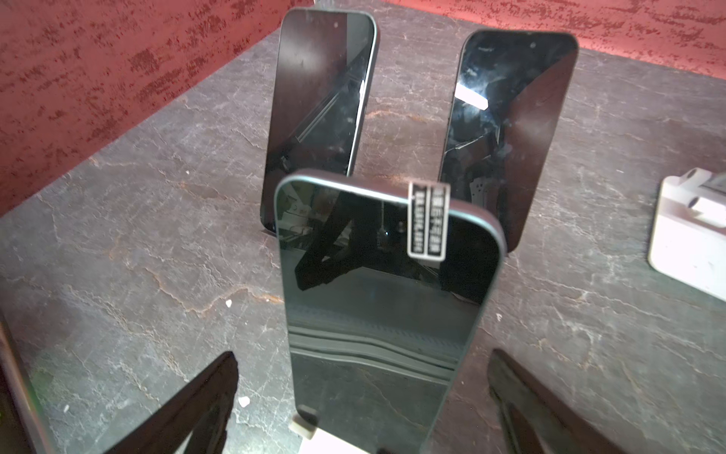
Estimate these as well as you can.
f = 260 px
To grasp the sticker @ (428, 220), the gripper must open about 0.4 inches.
The overall length of the sticker @ (428, 220) works out to 0.8 inches.
Comparing how far the sticker @ (428, 220) and the phone @ (384, 314) are from the camera, the nearer is the sticker.
